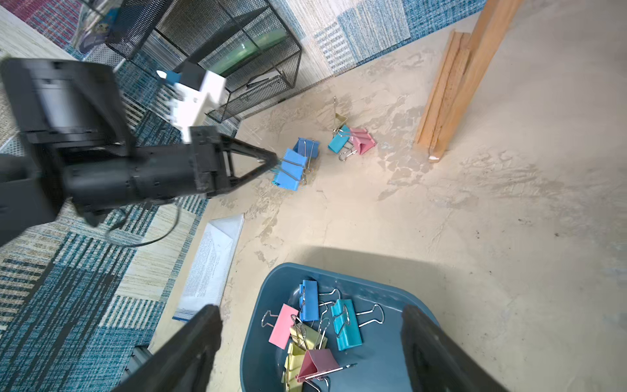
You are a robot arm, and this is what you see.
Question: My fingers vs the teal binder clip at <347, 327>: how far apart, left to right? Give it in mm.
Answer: Right by 47 millimetres.

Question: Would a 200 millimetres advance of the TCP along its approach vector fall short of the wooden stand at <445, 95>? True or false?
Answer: True.

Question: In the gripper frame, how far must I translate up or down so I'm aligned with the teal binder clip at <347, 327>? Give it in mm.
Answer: Down by 182 millimetres.

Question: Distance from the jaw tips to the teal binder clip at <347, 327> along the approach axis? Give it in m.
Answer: 0.12 metres.

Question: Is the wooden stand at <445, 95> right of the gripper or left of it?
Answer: Right.

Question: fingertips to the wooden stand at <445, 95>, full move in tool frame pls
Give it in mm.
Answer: Right by 186 millimetres, up by 65 millimetres, forward by 269 millimetres.

